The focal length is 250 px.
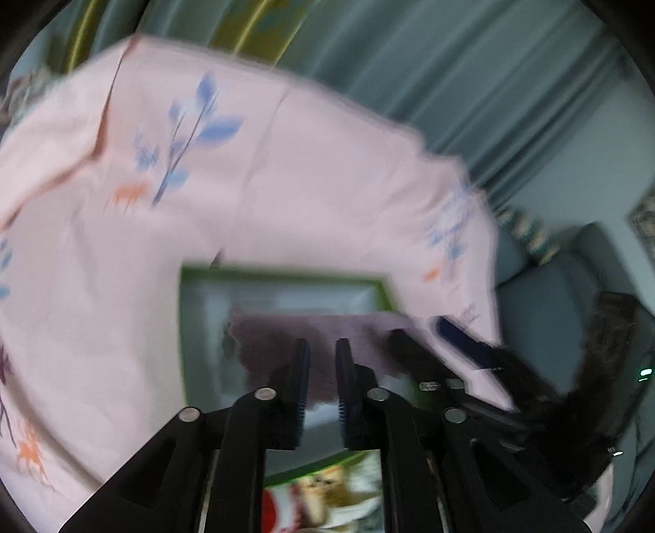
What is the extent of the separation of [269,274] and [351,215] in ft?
0.783

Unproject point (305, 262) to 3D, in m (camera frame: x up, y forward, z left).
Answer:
(0.027, 0.384, 0.031)

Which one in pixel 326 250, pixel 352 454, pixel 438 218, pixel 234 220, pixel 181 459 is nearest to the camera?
pixel 181 459

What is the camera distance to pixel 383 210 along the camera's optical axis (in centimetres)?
46.3

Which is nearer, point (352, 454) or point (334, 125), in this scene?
point (352, 454)

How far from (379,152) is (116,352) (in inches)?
19.30

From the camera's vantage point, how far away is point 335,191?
40.8cm

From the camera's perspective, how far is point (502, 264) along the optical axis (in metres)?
0.789

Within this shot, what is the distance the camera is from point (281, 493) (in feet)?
0.520

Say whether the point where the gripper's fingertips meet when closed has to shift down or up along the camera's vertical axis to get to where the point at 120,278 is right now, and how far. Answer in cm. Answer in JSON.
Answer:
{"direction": "up", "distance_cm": 3.6}

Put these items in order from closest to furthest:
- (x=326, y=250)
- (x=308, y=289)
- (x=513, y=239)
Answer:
(x=308, y=289) < (x=326, y=250) < (x=513, y=239)

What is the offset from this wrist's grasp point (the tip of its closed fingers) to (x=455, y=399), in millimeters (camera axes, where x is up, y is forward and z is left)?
(-18, -38, -58)

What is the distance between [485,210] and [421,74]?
1.647 feet

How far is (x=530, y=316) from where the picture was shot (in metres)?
0.659

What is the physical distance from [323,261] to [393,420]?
1.139 feet

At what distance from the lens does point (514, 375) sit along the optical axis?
0.123m

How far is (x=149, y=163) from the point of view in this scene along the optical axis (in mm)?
289

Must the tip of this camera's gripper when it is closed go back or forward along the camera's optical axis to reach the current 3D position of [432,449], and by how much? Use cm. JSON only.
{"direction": "back", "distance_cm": 6.9}

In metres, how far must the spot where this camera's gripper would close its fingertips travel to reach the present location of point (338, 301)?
0.234

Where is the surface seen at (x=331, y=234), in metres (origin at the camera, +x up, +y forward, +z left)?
(0.078, 0.436, -0.011)

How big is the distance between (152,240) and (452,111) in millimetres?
1019

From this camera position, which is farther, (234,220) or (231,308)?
(234,220)

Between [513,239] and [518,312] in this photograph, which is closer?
[518,312]

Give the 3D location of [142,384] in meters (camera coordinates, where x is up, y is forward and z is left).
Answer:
(-0.099, 0.177, 0.172)

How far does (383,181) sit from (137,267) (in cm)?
41.9

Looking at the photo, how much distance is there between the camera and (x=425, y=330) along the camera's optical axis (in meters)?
0.447

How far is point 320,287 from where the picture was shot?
0.315 metres
